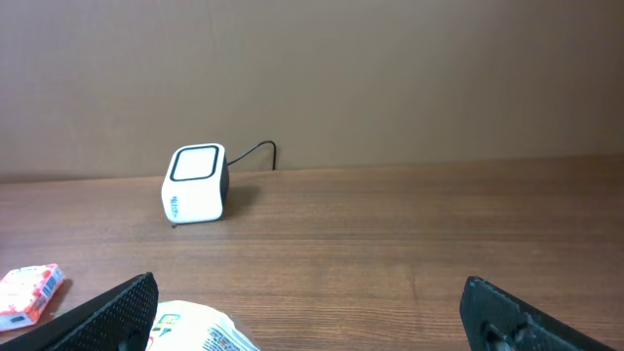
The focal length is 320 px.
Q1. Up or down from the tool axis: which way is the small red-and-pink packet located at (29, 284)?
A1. down

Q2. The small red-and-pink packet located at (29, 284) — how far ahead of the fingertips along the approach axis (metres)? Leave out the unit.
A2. 0.198

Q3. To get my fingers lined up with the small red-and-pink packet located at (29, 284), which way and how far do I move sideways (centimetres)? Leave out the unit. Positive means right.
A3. -31.9

